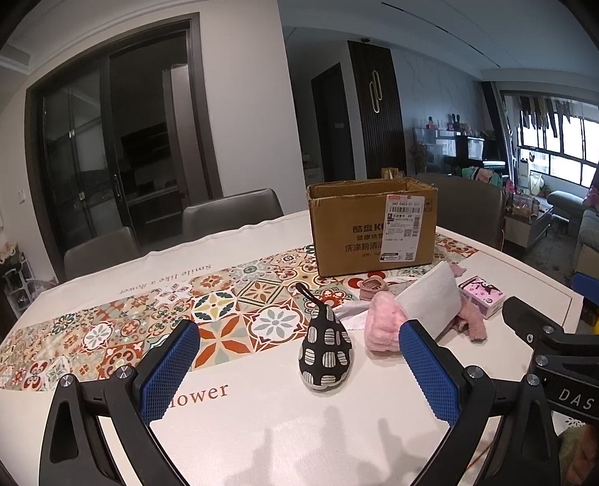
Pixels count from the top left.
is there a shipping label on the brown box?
yes, a white one

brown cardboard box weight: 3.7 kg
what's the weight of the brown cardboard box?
3.7 kg

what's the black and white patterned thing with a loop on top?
It's a small teardrop-shaped fabric item with a black loop.

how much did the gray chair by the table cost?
can't tell from the photo

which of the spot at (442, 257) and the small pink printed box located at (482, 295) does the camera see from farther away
the spot at (442, 257)

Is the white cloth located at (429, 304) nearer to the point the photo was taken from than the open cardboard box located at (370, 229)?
yes

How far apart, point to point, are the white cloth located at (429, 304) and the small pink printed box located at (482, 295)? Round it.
13 centimeters

